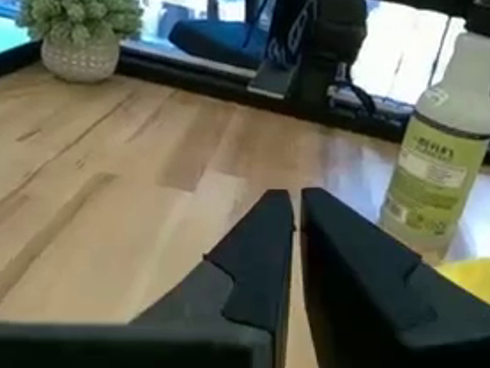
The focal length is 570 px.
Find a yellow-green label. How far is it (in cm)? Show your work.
Position in the image: (441, 149)
Edges: (419, 228), (449, 130)
Size in the image = sqrt((449 - 419)**2 + (228 - 130)**2) = 102 px
Actual size ~ 8.9 cm
Depth = focal length * actual size / size in the image = 570 * 8.9 / 102 = 49.7 cm
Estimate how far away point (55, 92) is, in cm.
67.1
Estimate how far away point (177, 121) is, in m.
0.665
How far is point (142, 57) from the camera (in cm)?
81.4
